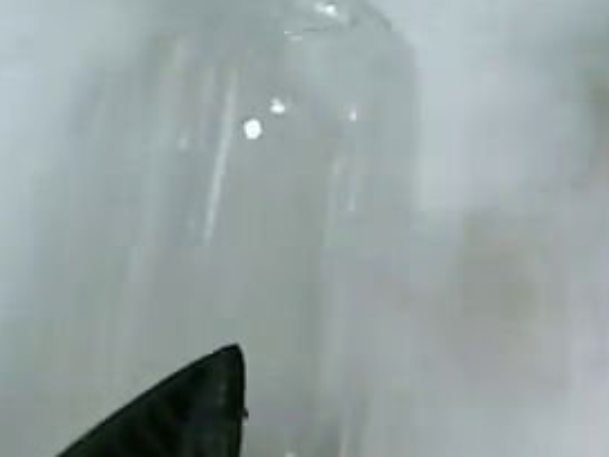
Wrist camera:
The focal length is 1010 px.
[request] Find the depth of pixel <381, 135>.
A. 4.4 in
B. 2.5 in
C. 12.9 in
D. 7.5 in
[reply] D
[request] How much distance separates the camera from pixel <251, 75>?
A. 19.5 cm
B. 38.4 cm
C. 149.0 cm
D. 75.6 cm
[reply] A
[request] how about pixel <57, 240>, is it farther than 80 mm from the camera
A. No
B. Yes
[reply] B
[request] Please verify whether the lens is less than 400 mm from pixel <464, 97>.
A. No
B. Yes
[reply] B
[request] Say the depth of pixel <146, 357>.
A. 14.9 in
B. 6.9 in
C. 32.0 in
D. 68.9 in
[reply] B
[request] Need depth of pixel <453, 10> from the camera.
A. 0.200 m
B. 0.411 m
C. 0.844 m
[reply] A
